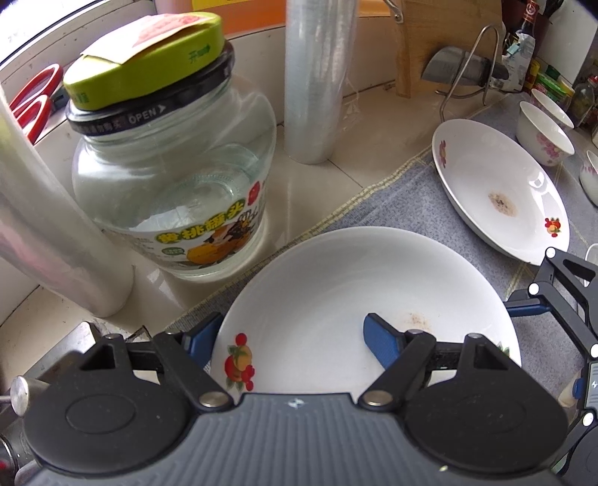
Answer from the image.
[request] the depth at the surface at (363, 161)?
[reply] 24.2 cm
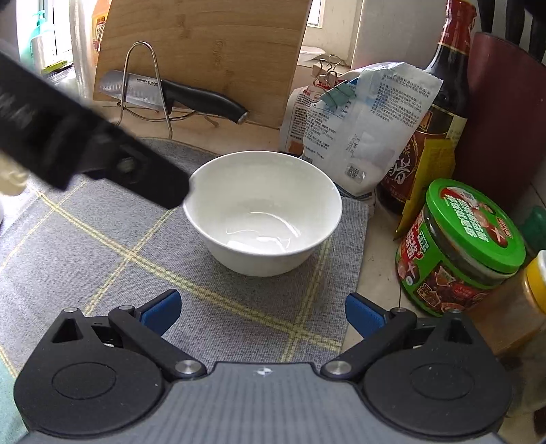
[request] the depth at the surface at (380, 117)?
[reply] 20.1 cm
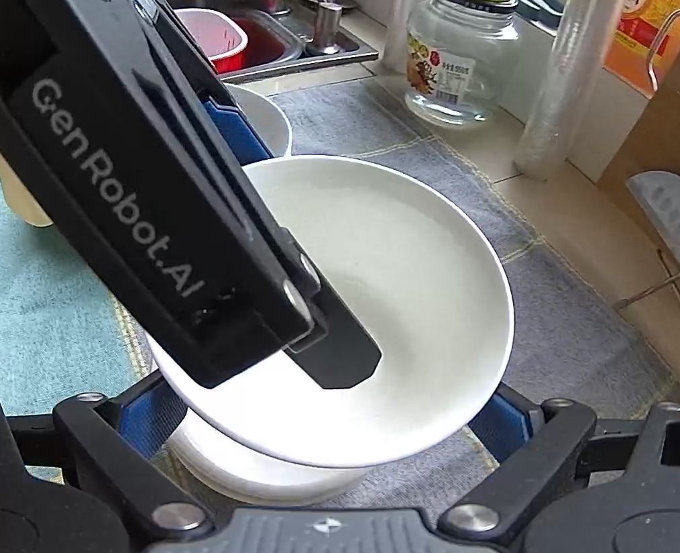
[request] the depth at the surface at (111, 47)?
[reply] 5.0 cm
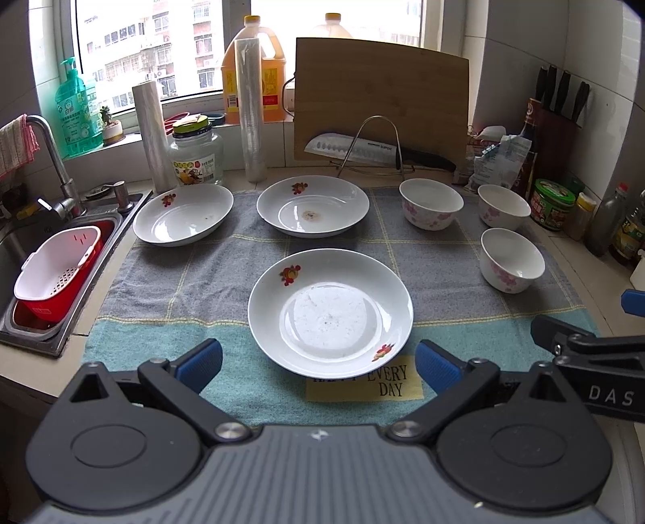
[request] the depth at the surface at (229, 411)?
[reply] 25.7 cm
